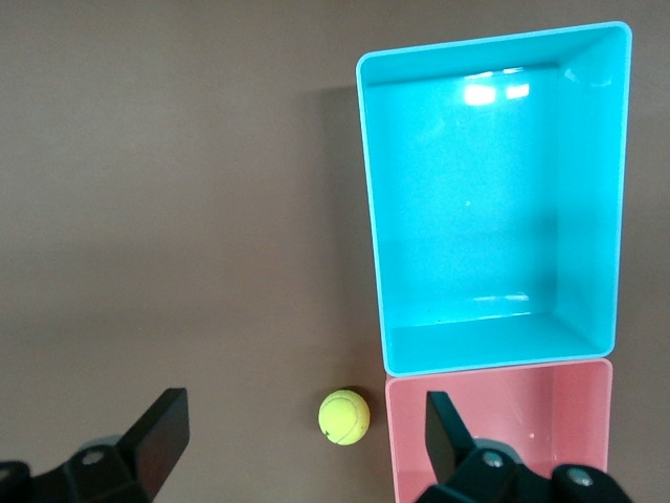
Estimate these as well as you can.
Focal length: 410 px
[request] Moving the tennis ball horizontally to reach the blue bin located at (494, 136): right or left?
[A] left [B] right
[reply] B
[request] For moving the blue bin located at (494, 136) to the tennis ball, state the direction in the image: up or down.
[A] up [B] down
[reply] B
